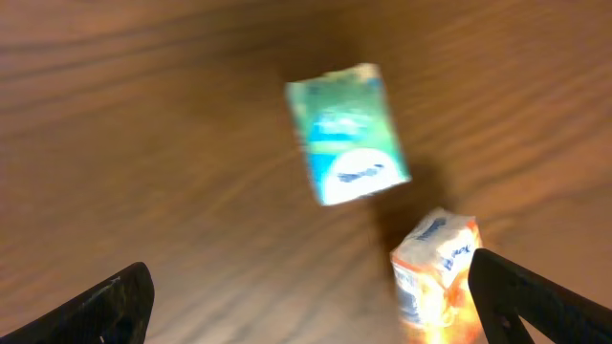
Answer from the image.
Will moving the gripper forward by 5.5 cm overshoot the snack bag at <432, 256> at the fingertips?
no
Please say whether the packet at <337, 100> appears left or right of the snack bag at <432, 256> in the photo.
left
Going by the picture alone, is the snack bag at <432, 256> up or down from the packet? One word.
down
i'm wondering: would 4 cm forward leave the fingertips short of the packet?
yes
